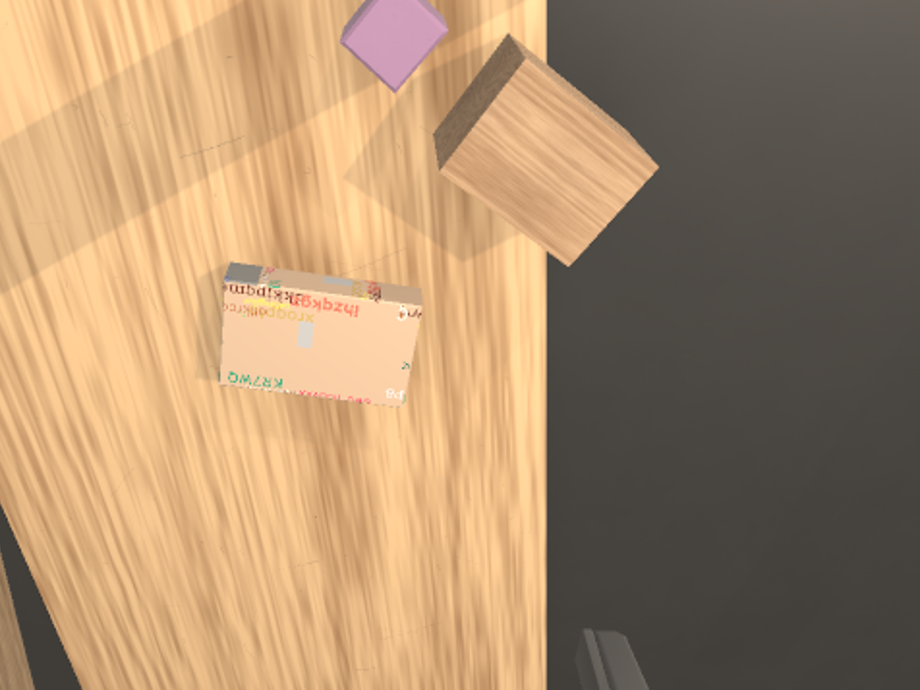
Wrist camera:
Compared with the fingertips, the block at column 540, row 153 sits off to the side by 84 mm right.
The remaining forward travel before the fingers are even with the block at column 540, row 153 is 241 mm.
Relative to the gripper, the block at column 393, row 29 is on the right.
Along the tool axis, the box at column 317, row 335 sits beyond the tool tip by 274 mm.
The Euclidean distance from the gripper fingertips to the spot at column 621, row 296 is 340 mm.
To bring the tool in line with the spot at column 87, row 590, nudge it left.
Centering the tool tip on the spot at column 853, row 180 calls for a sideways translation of 241 mm right.
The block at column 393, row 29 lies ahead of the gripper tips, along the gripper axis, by 262 mm.
